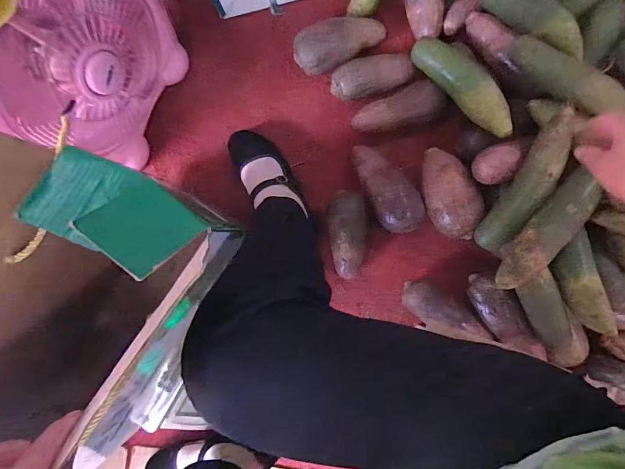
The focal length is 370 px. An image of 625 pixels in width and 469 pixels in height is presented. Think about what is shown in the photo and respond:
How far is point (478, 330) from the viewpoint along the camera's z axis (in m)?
0.59

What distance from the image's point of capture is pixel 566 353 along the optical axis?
55.4 cm

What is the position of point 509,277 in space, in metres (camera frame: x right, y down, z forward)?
(0.290, 0.062, 0.511)

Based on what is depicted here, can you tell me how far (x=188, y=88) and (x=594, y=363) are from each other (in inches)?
34.49

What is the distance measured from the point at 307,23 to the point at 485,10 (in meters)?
0.33

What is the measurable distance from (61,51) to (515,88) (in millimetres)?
661

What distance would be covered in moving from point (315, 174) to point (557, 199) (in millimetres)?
400

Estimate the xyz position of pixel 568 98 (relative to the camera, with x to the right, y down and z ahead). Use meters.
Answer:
(0.382, -0.202, 0.509)

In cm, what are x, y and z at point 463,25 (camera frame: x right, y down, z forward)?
(26.6, -36.6, 61.6)

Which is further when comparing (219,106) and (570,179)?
(219,106)

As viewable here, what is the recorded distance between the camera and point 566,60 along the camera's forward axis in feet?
1.67

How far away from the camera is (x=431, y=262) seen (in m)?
0.66

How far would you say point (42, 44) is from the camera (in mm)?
496

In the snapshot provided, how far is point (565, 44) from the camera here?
20.92 inches

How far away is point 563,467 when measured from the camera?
0.830 ft

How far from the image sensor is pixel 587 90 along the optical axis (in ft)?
1.61

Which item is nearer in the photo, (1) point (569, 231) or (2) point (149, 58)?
(1) point (569, 231)

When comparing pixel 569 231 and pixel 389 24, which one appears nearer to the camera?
pixel 569 231

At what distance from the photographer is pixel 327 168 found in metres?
0.69

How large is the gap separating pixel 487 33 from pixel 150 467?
94.1 centimetres

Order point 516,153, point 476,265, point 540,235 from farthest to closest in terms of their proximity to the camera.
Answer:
point 476,265 > point 516,153 > point 540,235

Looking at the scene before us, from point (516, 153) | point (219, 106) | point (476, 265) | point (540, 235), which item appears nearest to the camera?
point (540, 235)

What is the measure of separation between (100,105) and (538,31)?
0.69 meters
